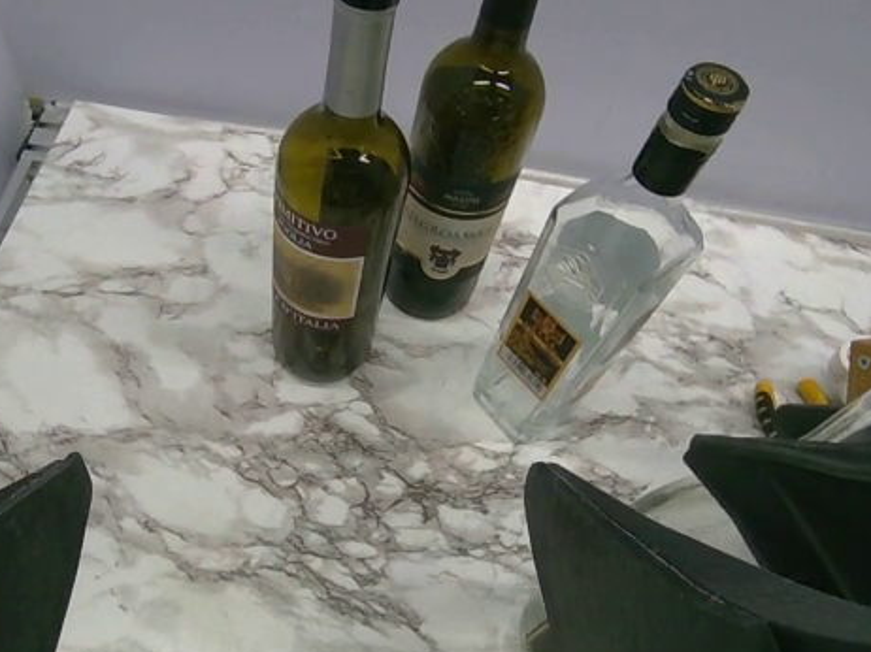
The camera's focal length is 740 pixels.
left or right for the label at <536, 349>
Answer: right
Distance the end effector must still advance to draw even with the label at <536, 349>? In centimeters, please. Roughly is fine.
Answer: 23
